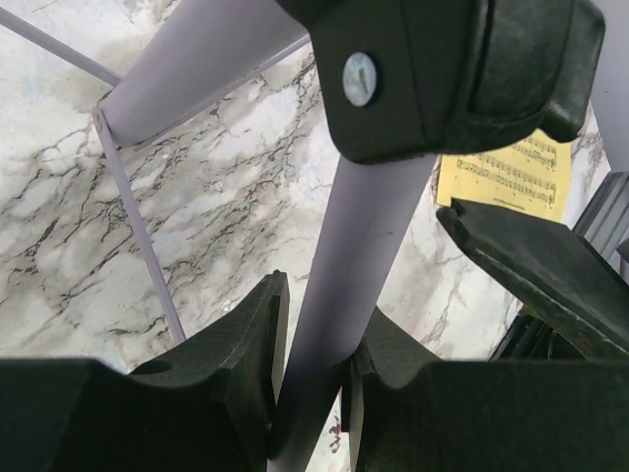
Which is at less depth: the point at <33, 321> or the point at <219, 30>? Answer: The point at <219, 30>
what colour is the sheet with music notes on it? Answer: It's yellow.
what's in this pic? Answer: A wrist or gripper camera view of black jaws around a grey tube, with other grey tubing, black parts and a yellow sheet of printed music on a marble-patterned surface.
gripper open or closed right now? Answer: Closed around a grey tube
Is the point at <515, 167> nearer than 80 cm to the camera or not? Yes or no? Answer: Yes
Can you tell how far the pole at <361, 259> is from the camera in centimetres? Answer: 6.9 cm
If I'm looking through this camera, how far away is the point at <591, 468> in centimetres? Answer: 2.9 cm
